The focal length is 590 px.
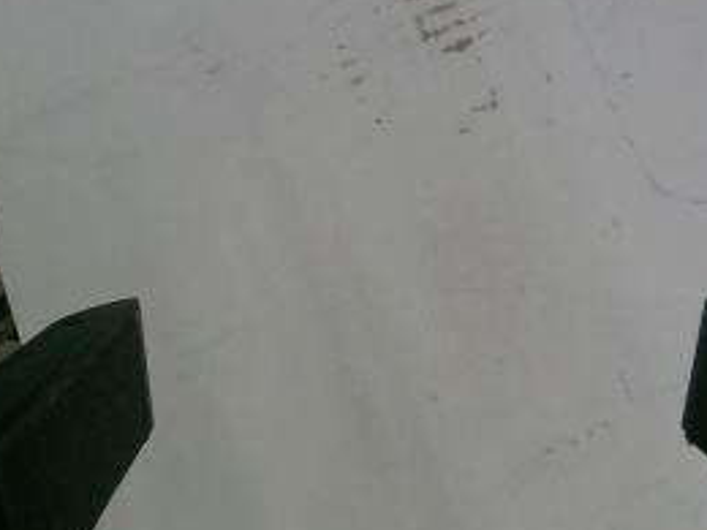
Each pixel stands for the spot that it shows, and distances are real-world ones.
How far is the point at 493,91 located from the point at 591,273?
10.1 cm

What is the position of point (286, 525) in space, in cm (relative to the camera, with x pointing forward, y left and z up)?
(25.4, 2.9, -11.4)

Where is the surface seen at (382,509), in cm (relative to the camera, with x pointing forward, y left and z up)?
(25.7, -1.3, -10.8)

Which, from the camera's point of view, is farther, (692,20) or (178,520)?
(692,20)

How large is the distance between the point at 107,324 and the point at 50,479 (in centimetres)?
2.4

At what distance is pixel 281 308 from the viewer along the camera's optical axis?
27.1 centimetres

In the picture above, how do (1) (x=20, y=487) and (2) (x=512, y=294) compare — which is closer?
(1) (x=20, y=487)

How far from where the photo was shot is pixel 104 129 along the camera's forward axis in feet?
0.93

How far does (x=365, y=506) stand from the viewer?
0.26 m

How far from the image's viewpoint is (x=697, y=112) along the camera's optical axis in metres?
0.30

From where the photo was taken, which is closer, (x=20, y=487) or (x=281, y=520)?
(x=20, y=487)

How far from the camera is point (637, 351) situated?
273mm

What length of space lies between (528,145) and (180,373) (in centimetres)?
19.6

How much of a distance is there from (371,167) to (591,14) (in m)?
0.14

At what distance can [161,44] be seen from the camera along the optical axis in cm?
29.1

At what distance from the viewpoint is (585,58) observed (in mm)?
298

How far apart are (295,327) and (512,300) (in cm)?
10.2

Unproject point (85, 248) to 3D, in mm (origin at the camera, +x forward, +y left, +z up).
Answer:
(273, 123, 7)

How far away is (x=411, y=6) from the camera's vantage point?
0.981 ft

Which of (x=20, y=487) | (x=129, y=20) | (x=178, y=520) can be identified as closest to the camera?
(x=20, y=487)

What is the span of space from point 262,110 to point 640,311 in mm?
204

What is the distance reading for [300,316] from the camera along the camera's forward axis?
27.0 cm

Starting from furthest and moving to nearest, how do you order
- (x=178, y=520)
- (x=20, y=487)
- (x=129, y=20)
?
(x=129, y=20), (x=178, y=520), (x=20, y=487)
